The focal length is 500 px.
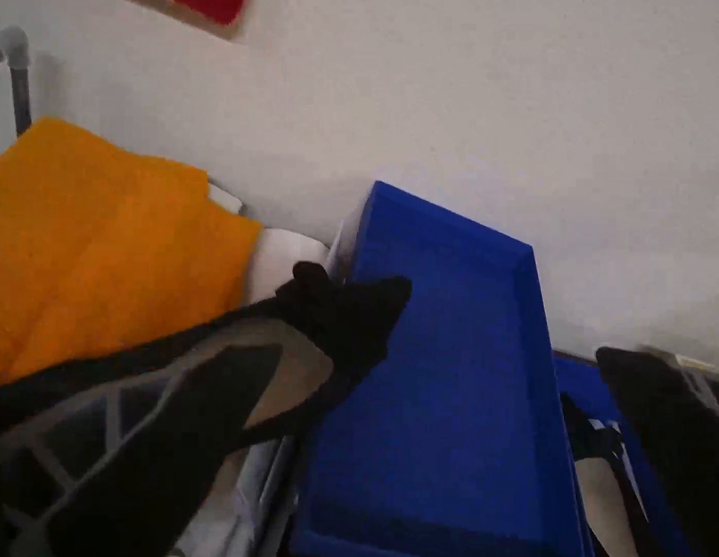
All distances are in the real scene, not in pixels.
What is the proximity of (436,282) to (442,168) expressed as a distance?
0.102 meters

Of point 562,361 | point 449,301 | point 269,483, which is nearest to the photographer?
point 269,483

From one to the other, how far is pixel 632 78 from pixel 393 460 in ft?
1.074

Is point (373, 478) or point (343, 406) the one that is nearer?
point (373, 478)

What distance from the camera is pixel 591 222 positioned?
453 millimetres

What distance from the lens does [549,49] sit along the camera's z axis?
0.335m

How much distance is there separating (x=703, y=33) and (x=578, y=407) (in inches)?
15.62

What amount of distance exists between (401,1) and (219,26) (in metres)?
0.140

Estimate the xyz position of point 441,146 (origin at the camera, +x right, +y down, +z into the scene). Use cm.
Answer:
(6.8, -11.2, 41.6)

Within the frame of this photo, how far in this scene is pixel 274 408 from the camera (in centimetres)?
25.6

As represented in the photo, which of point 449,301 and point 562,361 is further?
point 562,361

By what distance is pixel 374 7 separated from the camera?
1.098 ft

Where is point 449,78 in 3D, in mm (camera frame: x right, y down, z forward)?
(67, -154, 366)

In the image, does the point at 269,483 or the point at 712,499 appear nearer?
the point at 712,499

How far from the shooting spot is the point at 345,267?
0.405m

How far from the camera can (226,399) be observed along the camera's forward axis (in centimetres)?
9.9

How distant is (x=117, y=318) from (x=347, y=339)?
0.432ft

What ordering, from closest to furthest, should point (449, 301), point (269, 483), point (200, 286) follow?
1. point (269, 483)
2. point (200, 286)
3. point (449, 301)

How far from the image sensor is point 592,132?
1.249 feet

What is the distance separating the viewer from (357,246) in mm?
394

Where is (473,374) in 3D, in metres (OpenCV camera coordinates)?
(0.088, 0.077, 0.388)

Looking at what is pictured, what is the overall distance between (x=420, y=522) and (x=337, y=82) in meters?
0.318

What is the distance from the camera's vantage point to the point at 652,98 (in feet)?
1.141
